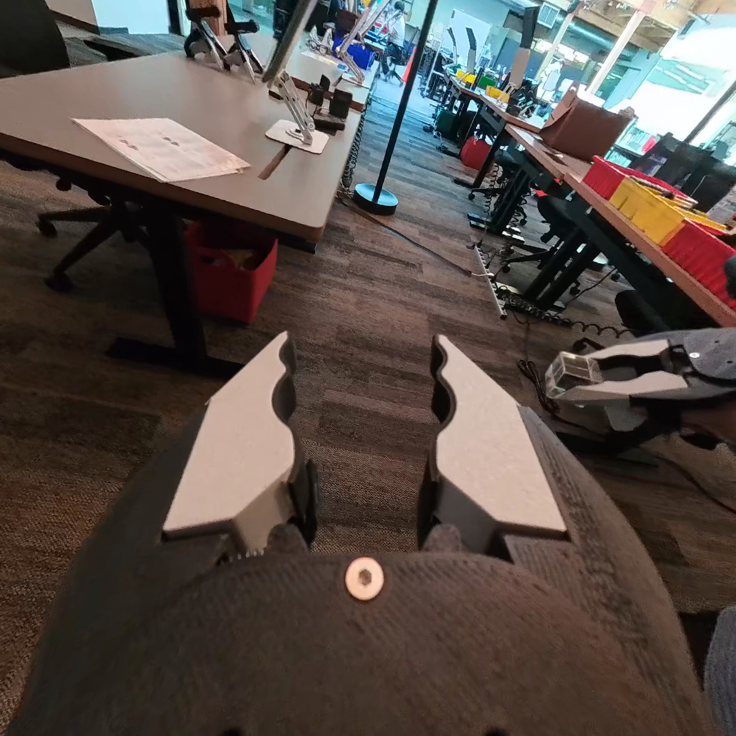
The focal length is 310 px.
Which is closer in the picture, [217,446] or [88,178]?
[217,446]

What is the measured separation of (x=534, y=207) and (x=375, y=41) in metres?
3.169

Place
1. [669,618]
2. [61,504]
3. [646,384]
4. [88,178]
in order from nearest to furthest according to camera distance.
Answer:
1. [669,618]
2. [646,384]
3. [88,178]
4. [61,504]

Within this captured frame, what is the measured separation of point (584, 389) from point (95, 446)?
3.928ft

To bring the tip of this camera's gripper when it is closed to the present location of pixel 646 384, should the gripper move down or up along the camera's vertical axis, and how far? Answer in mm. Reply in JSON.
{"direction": "down", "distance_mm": 30}

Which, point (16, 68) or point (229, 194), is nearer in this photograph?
point (229, 194)

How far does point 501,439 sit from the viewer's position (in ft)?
0.265

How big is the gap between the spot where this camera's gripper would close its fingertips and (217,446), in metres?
0.090

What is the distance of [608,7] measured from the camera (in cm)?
487.6

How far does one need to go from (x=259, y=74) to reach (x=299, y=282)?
0.895 m

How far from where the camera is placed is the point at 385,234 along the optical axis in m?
2.296

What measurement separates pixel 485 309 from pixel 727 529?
4.976 ft

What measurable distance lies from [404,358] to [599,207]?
1.049 meters

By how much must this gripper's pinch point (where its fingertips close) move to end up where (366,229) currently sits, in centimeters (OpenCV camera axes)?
(-1.0, -100.3, 211.0)

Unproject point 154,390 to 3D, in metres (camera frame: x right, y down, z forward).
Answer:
(-0.736, 0.076, 1.063)

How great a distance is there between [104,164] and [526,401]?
1.700 m

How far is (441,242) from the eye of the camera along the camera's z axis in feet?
8.159

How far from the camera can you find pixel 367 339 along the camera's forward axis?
1.515 m

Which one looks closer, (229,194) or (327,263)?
(229,194)

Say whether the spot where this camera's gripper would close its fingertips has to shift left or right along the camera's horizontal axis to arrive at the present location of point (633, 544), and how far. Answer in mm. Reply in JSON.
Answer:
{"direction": "right", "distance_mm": 50}

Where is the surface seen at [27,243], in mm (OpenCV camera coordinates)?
(-1447, -528, 1312)

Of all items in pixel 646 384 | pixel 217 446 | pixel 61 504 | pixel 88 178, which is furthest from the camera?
pixel 61 504

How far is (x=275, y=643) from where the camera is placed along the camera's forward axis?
43 millimetres

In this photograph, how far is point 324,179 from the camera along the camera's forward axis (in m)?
0.828

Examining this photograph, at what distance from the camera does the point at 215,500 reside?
65 millimetres

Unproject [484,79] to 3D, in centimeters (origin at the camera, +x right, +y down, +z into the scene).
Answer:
(162.3, -401.6, 429.3)

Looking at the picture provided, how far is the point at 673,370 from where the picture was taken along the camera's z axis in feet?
0.999
